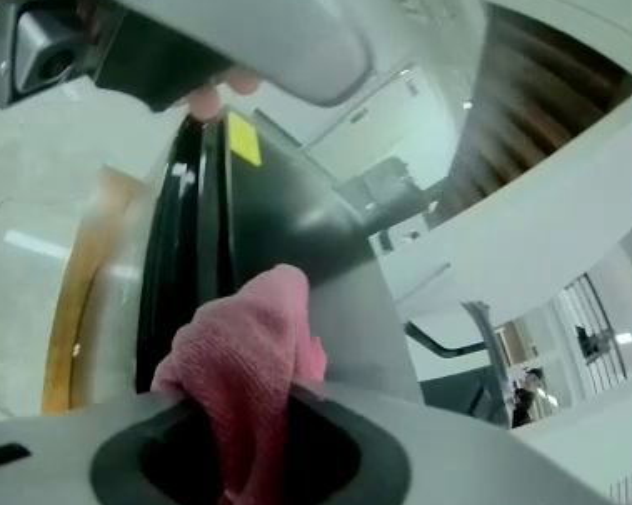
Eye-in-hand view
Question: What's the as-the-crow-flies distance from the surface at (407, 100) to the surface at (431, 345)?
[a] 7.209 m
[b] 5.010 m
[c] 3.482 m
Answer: c

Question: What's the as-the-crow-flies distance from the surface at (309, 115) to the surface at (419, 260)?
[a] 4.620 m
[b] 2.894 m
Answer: b

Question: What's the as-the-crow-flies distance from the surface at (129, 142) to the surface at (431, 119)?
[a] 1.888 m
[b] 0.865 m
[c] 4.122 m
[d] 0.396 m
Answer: c

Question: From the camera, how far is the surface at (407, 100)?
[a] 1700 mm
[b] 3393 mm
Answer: b

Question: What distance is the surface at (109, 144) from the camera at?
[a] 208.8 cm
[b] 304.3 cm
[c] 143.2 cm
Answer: c

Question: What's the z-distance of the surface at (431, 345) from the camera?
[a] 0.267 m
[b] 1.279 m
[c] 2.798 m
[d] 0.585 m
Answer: b

